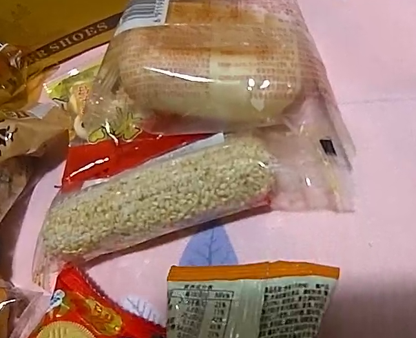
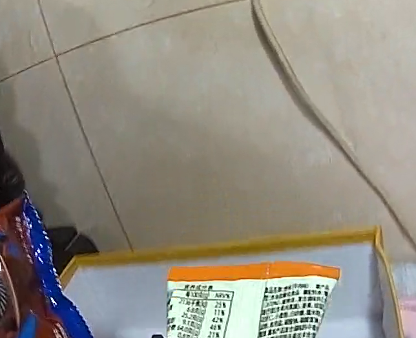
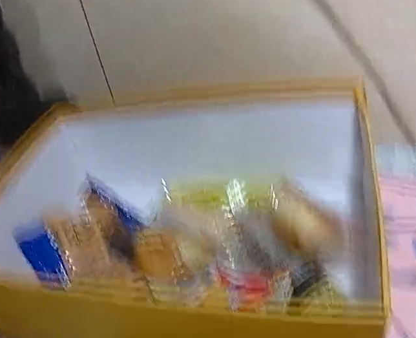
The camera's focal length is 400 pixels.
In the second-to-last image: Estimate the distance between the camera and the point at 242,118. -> 16.7 in
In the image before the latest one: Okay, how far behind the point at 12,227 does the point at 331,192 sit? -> 10.0 in
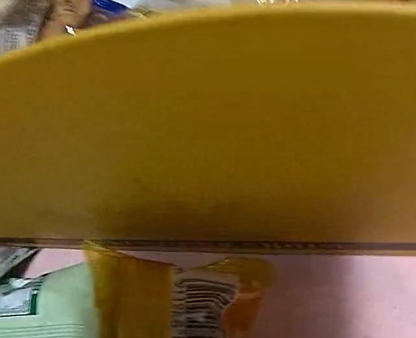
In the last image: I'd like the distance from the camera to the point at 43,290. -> 6.3 in
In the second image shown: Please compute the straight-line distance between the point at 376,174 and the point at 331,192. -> 2.3 in
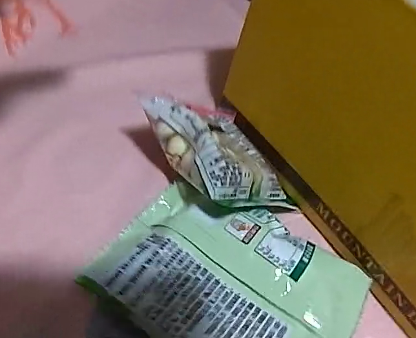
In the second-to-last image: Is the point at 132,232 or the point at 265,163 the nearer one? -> The point at 265,163
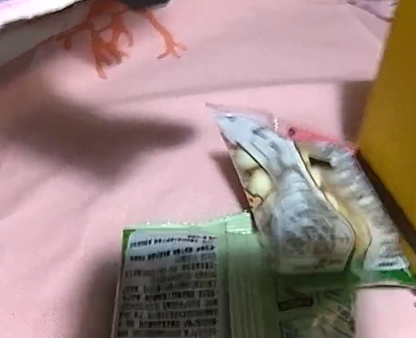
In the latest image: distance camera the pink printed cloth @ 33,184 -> 6.8 in
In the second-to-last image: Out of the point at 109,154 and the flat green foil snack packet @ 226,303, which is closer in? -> The flat green foil snack packet @ 226,303
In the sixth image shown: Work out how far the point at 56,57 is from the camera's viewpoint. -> 9.3 in
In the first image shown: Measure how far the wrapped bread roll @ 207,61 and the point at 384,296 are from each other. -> 4.0 in
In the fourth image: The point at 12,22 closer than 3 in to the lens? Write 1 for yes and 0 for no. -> 0
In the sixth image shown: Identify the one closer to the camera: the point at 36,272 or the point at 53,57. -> The point at 36,272
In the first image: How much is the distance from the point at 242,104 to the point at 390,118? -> 2.5 in
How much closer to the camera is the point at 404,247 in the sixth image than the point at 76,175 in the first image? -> 1.0 in
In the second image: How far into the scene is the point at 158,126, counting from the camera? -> 18.1 in
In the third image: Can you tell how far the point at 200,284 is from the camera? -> 12.3 in
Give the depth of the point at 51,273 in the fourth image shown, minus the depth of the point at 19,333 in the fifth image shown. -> 1.8 in
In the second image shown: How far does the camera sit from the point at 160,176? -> 19.3 in
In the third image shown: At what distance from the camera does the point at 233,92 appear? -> 14.1 in
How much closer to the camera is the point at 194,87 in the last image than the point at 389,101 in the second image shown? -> 5.5 in
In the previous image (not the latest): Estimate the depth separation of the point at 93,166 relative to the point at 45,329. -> 2.5 in
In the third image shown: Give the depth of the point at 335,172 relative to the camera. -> 14.9 in
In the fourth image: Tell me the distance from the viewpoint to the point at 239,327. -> 5.1 in
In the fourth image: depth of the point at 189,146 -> 3.9 in
